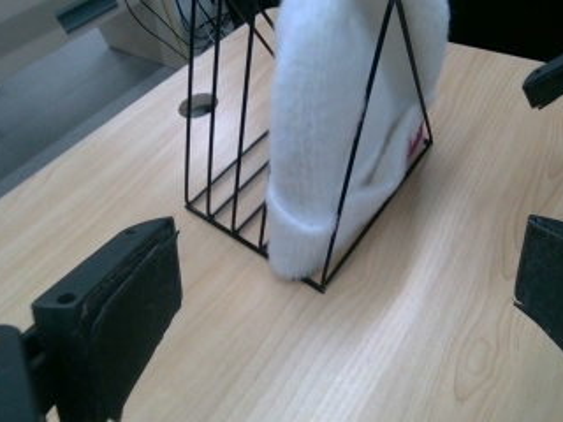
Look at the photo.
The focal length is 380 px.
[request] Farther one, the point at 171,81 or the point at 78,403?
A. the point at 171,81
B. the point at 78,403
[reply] A. the point at 171,81
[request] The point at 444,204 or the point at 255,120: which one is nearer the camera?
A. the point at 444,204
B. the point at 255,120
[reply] A. the point at 444,204
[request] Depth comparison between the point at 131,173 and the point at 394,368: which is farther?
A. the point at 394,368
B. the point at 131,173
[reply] B. the point at 131,173
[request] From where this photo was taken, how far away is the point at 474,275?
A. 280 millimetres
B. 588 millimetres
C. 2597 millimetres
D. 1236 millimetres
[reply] A. 280 millimetres
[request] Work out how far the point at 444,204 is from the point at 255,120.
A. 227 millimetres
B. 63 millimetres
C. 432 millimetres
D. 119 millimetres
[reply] A. 227 millimetres
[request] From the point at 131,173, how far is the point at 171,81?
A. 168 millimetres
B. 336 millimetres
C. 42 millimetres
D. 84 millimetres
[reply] A. 168 millimetres
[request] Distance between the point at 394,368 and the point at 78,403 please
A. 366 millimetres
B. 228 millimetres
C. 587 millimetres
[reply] B. 228 millimetres
